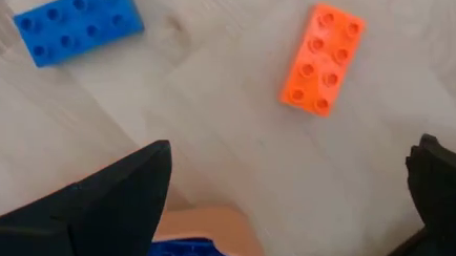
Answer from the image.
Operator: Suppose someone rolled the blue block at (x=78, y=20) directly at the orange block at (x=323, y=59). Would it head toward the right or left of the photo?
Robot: Right
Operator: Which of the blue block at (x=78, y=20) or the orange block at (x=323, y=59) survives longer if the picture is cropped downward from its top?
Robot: The orange block
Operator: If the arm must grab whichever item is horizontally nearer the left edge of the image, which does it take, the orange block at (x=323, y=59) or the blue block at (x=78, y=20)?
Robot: The blue block
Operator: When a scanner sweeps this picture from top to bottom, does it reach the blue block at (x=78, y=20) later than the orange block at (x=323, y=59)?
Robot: No
